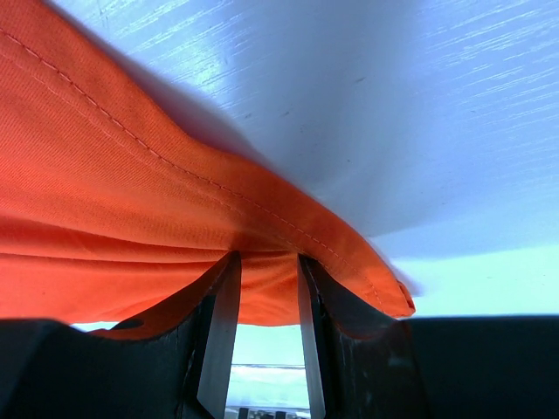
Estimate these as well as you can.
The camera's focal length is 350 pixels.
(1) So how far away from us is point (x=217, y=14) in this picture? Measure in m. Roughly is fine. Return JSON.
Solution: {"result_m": 0.07}
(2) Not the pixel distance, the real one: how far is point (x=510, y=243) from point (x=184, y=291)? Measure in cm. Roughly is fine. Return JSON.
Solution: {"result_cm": 12}
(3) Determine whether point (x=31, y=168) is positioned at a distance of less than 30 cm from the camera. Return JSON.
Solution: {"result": true}
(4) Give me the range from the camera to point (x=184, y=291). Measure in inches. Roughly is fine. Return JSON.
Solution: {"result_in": 4}
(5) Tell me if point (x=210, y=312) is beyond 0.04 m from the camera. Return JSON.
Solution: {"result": true}
